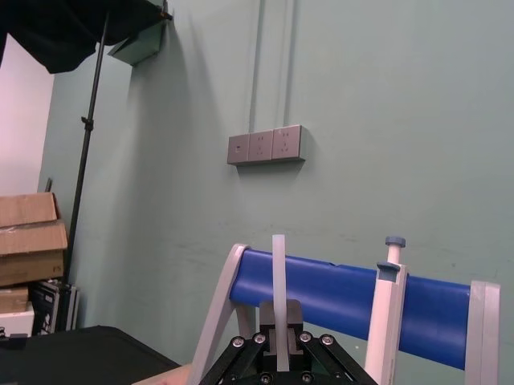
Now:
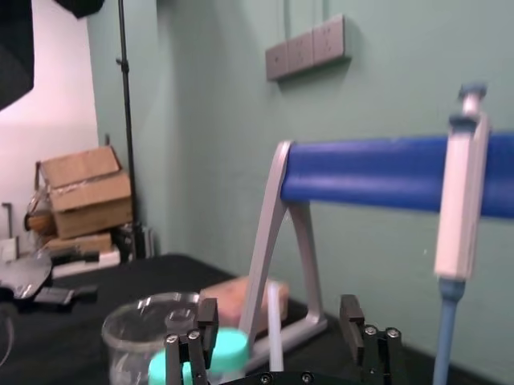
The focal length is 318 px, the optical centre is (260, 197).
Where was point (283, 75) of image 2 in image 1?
[242, 163]
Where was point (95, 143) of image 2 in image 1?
[34, 187]
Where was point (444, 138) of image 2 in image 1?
[374, 273]
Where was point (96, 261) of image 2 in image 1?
[19, 348]
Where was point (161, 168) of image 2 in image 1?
[104, 226]
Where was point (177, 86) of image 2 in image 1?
[138, 149]
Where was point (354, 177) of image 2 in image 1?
[298, 293]
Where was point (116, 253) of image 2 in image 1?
[29, 312]
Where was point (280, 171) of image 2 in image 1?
[232, 272]
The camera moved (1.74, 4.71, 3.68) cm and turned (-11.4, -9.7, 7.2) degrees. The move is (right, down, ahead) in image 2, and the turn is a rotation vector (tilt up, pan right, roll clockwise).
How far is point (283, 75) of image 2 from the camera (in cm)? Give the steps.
Same point in image 1: (242, 163)
Lens distortion: small
With the camera's turn undone = (242, 163) rotated by (11.4, 9.7, -7.2) degrees = (288, 96)
Shift in y = 96 - 75 = 21 px
Pixels from centre = 96 - 197 = -101 px
Depth = (focal length × move down - pixels from centre × move ahead) / shift = (318 × 4.71 - (-101) × 3.68) / 21 = (1497.78 - (-371.68)) / 21 = 1869.46 / 21 = 89.0 cm
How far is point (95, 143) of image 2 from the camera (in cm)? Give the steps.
Same point in image 1: (34, 187)
Lens distortion: small
With the camera's turn undone = (34, 187) rotated by (11.4, 9.7, -7.2) degrees = (101, 150)
Shift in y = 150 - 143 = 7 px, too small to triangulate
Depth ≈ 251.1 cm
